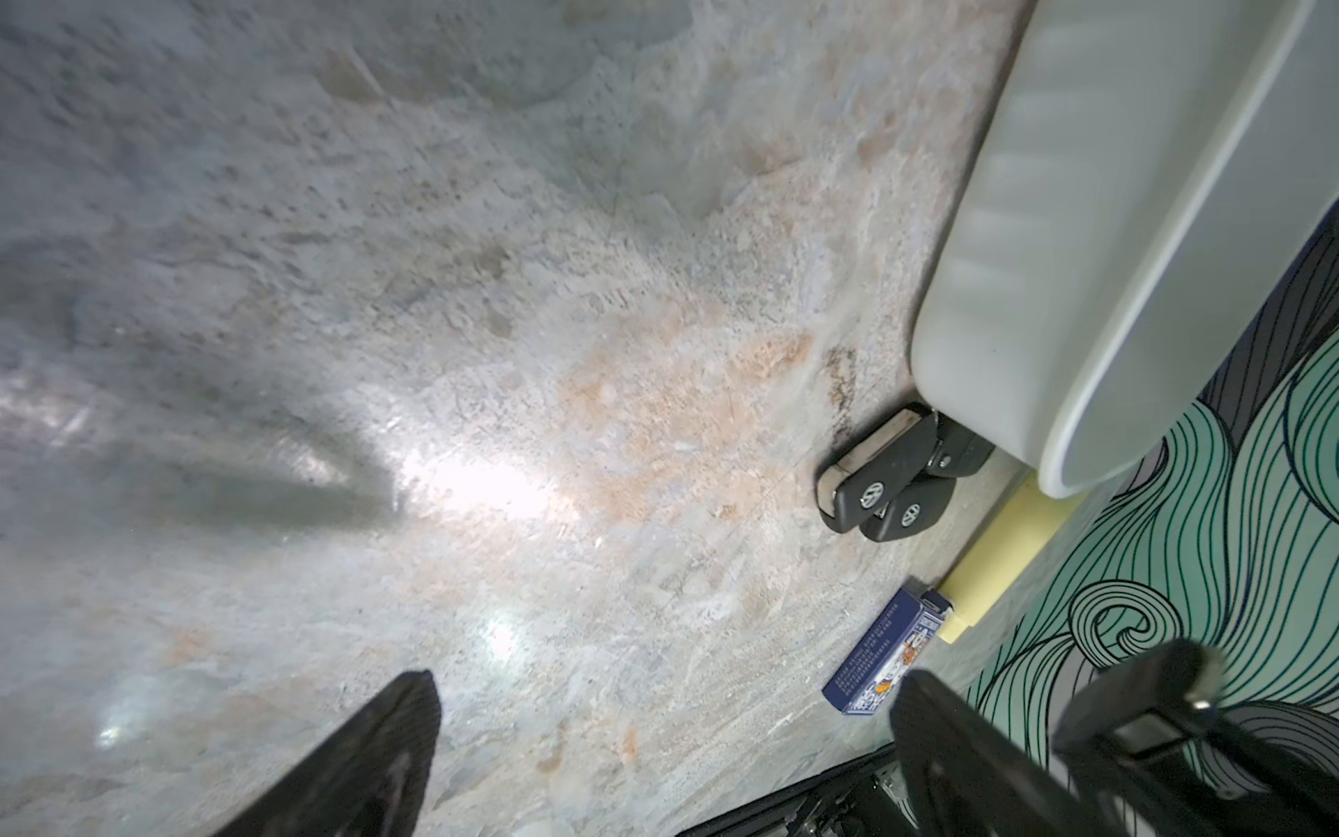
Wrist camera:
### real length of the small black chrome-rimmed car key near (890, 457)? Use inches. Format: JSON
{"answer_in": 2.5}

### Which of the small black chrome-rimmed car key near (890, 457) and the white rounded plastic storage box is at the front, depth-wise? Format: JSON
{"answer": "white rounded plastic storage box"}

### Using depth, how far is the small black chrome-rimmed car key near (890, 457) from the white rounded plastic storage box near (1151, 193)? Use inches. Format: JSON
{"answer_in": 4.3}

